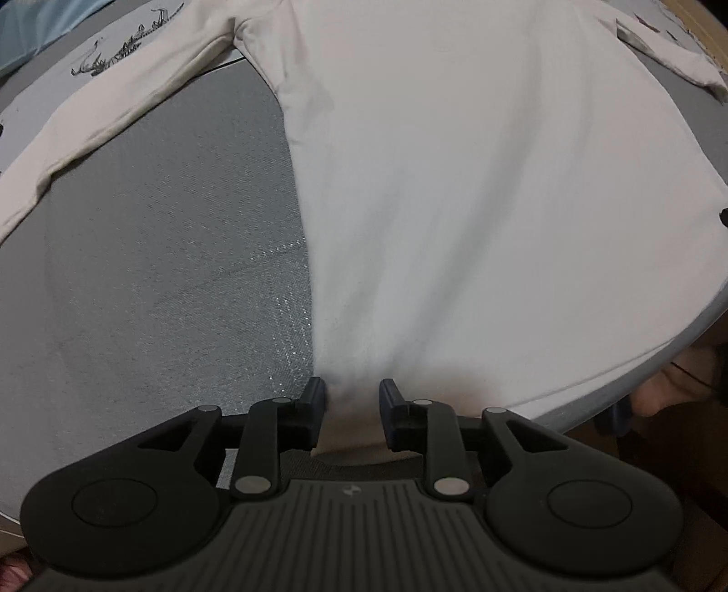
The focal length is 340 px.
The surface at (245, 388) or the surface at (138, 116), which one's closer?
Options: the surface at (138, 116) | the surface at (245, 388)
the surface at (245, 388)

Does the surface at (137, 327) lie beyond 80 mm of the camera?
Options: Yes | No
Yes

From where this photo was taken, how far away is the surface at (540, 56)?
Options: 50 mm | 24 mm | 102 mm | 208 mm
208 mm

